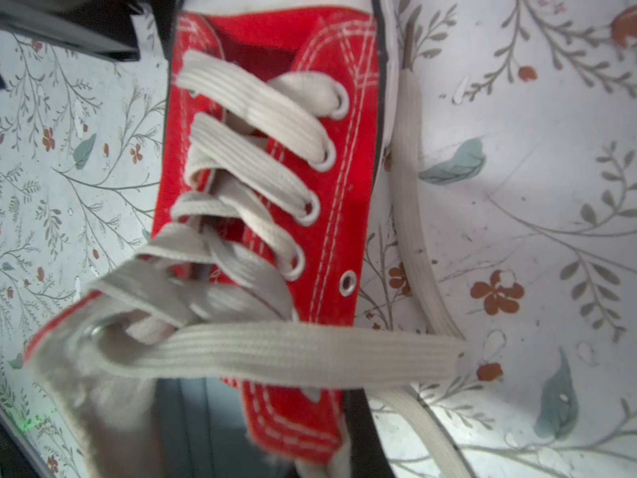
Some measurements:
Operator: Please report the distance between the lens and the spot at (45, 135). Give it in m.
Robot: approximately 0.235 meters
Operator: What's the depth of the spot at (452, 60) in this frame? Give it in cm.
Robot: approximately 10.2 centimeters
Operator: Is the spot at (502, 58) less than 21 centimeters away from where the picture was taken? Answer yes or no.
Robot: yes
